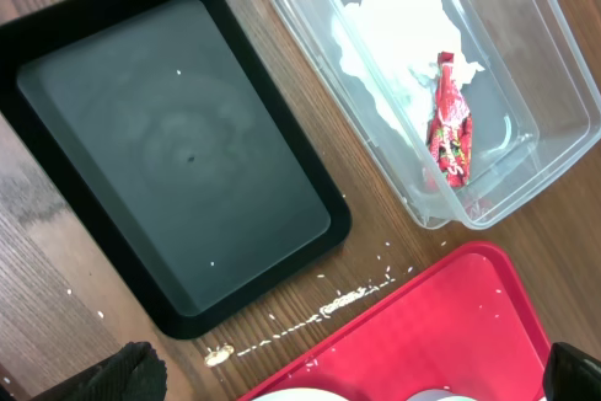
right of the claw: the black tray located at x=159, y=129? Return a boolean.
false

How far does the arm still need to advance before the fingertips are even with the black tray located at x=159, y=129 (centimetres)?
27.9 centimetres

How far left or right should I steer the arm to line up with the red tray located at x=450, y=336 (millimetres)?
106 millimetres right

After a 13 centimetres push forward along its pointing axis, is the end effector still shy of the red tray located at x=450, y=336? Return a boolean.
true

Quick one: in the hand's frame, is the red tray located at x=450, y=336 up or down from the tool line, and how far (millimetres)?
232 millimetres down

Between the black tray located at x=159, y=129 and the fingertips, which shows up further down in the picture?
the fingertips

